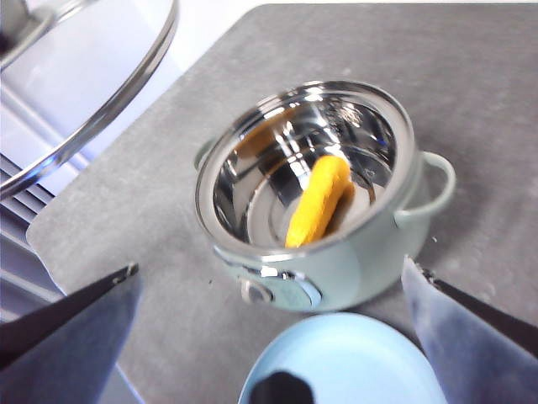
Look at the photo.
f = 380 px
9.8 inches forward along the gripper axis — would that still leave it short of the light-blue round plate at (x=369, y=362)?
No
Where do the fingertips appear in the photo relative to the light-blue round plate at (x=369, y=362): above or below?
The fingertips appear above the light-blue round plate at (x=369, y=362) in the photo.
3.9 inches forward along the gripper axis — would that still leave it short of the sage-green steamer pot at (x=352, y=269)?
Yes
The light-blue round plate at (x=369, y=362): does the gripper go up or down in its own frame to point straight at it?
In the gripper's own frame, the vertical direction toward the light-blue round plate at (x=369, y=362) is down.
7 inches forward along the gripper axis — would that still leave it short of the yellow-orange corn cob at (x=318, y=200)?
Yes
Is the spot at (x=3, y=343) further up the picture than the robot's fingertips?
No.
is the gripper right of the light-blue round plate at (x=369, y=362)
No
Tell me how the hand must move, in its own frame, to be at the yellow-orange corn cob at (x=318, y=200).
Shift 1.9 inches right, 3.0 inches down and 10.6 inches forward.
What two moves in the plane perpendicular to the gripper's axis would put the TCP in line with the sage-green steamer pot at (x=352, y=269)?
To center the sage-green steamer pot at (x=352, y=269) on the tool axis, the gripper moves 2.8 inches right and 4.4 inches down.
